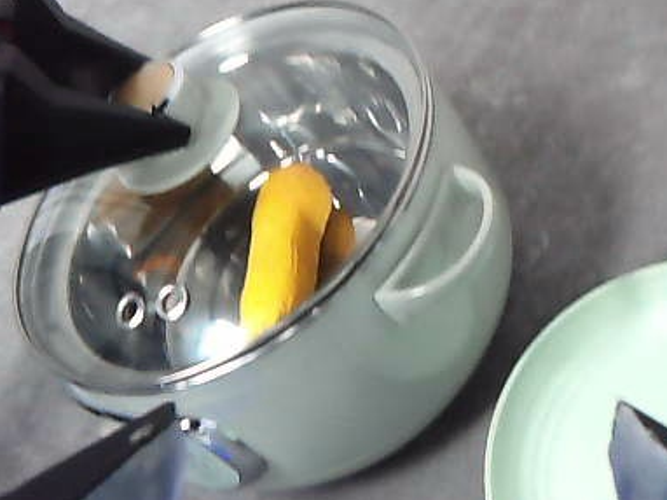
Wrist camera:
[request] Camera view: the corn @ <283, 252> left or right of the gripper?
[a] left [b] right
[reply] [a]
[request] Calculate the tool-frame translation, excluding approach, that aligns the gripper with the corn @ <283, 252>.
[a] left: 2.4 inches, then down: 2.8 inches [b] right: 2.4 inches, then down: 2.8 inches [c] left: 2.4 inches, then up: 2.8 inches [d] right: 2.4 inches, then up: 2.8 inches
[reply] [a]
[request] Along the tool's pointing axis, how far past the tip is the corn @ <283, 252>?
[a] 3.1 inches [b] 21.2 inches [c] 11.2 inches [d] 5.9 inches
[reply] [c]
